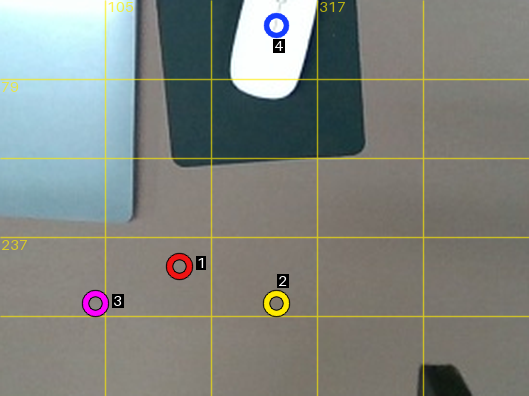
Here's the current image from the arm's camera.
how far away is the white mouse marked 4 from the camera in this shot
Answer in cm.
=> 58 centimetres
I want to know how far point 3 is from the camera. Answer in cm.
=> 67 centimetres
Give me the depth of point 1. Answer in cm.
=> 66 centimetres
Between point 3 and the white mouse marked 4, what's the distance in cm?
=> 29 centimetres
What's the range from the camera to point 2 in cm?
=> 67 centimetres
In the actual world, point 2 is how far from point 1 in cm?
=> 9 centimetres
